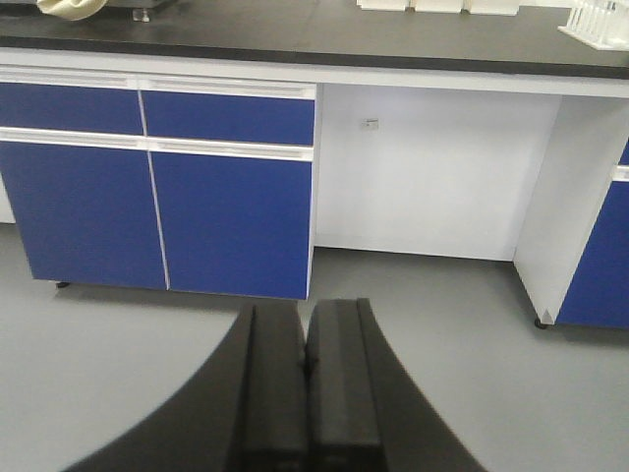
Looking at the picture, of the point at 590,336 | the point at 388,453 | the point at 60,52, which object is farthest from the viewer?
the point at 590,336

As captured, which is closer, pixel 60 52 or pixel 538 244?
pixel 60 52

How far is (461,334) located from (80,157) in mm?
1077

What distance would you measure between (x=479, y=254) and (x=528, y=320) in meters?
0.28

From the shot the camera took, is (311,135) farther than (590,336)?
No

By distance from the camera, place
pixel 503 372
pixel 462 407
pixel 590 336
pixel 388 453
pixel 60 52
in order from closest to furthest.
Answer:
pixel 388 453 → pixel 60 52 → pixel 462 407 → pixel 503 372 → pixel 590 336

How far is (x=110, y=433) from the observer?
3.449 ft

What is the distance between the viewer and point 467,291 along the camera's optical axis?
146.6cm

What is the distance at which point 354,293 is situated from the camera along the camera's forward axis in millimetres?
1459

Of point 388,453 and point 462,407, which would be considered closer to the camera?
point 388,453

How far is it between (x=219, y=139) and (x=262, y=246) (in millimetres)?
301

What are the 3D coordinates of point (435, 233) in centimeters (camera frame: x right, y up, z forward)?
(42.6, -6.4, 156.5)

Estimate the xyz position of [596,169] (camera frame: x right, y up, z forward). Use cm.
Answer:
(66.7, 10.1, 111.6)

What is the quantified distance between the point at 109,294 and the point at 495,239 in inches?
47.09

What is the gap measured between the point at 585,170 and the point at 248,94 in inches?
31.91

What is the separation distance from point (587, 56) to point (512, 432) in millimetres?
817

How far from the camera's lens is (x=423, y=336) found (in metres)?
1.31

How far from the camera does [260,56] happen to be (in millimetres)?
991

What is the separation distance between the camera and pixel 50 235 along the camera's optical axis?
1.30 m

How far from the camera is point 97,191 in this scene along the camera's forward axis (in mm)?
1214

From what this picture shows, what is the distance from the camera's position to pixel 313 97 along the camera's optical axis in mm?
1038

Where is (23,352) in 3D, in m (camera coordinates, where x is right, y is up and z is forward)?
(-0.707, -0.350, 1.229)

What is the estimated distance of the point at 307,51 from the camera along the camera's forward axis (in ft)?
3.21
